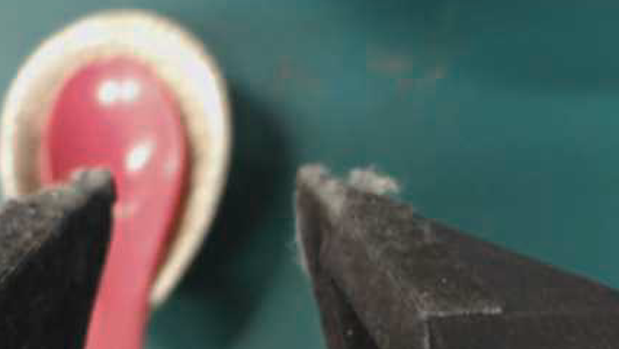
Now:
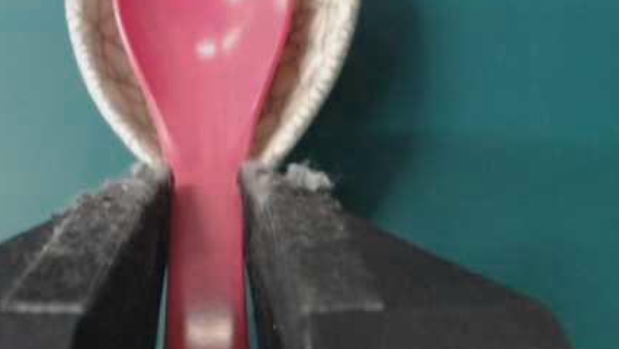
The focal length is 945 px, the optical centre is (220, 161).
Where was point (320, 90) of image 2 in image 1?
[196, 234]
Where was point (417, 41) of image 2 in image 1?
[286, 170]
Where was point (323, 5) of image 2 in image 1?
[203, 157]
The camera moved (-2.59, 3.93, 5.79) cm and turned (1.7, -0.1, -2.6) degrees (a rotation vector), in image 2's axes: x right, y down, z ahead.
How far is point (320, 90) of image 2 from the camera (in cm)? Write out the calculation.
Same point in image 1: (196, 234)
Lens distortion: small
With the camera's turn undone = (196, 234) rotated by (-1.7, 0.1, 2.6) degrees = (194, 261)
Disparity in y = 261 - 90 = 171 px
Pixels from centre = 261 - 161 = 100 px
Depth = (focal length * move down - pixels from centre * move ahead) / disparity = (945 * 3.93 - 100 * 5.79) / 171 = (3713.85 - 579) / 171 = 3134.85 / 171 = 18.3 cm
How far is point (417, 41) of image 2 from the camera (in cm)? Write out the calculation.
Same point in image 1: (286, 170)
Lens distortion: small
With the camera's turn undone = (286, 170) rotated by (-1.7, 0.1, 2.6) degrees = (287, 201)
Disparity in y = 201 - 41 = 160 px
Pixels from centre = 201 - 161 = 40 px
Depth = (focal length * move down - pixels from centre * move ahead) / disparity = (945 * 3.93 - 40 * 5.79) / 160 = (3713.85 - 231.6) / 160 = 3482.25 / 160 = 21.8 cm
